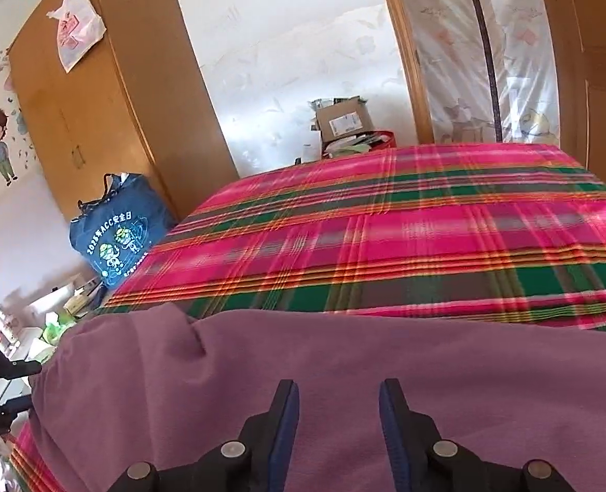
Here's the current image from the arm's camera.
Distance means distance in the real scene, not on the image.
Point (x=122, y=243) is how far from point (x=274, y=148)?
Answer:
~3.2 feet
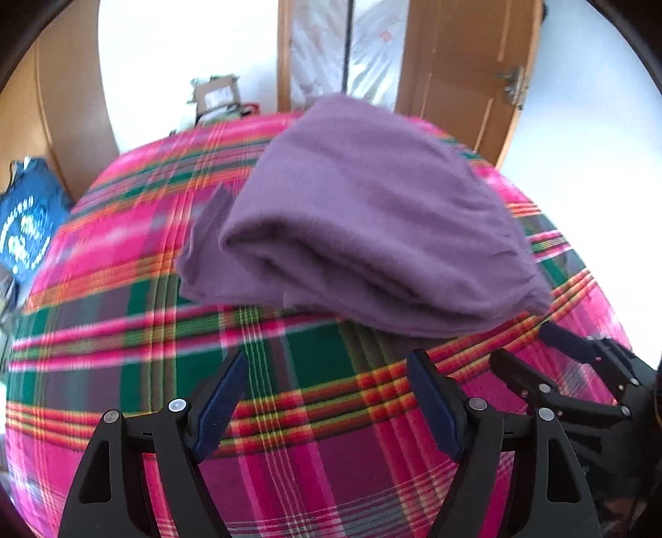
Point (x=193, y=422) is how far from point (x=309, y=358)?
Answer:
~0.3 feet
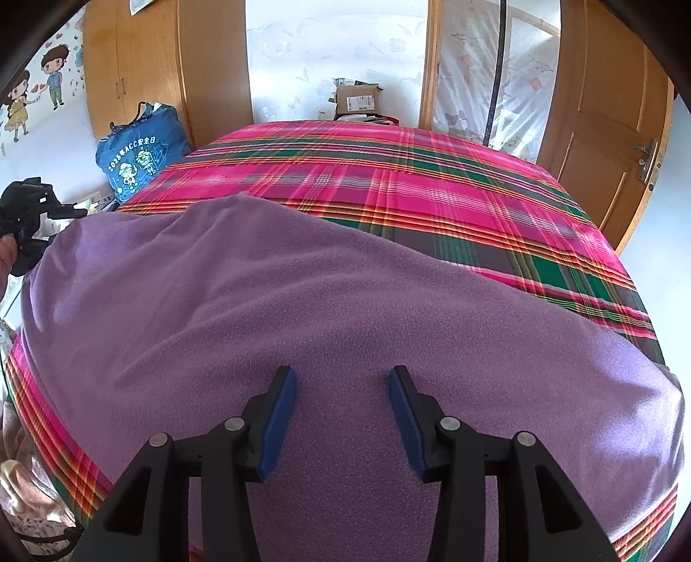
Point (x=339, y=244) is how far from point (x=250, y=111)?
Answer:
~5.1 feet
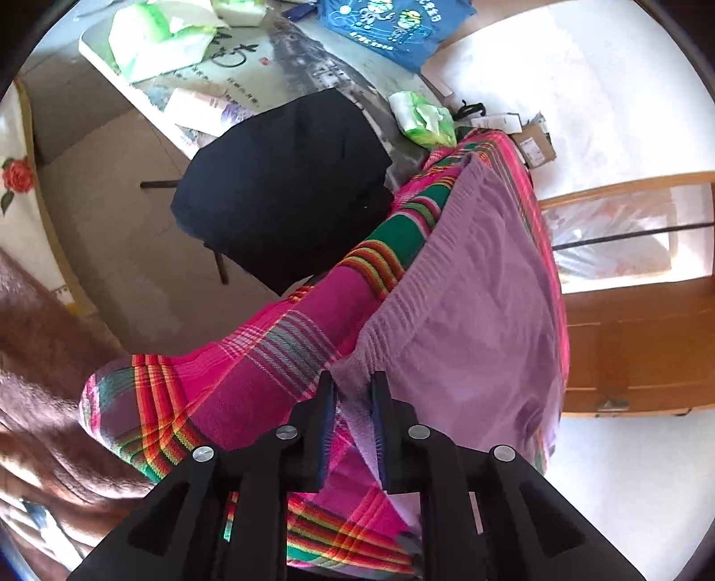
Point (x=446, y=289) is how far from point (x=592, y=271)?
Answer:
~6.7 feet
